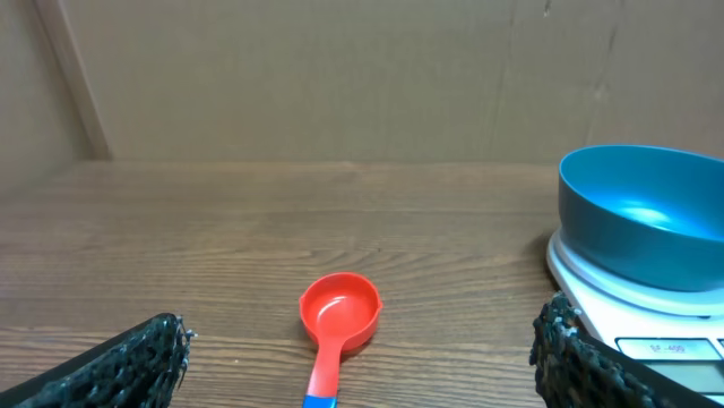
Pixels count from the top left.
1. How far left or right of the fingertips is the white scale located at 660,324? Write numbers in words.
right by nine inches
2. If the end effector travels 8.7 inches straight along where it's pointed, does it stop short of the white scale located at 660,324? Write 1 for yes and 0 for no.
0
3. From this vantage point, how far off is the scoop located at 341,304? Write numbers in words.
twelve inches
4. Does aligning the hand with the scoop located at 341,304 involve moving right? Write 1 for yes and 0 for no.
0
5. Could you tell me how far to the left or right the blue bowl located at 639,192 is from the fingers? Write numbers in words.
right by eleven inches
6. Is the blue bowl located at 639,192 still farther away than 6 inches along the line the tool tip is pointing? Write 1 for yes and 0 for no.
1
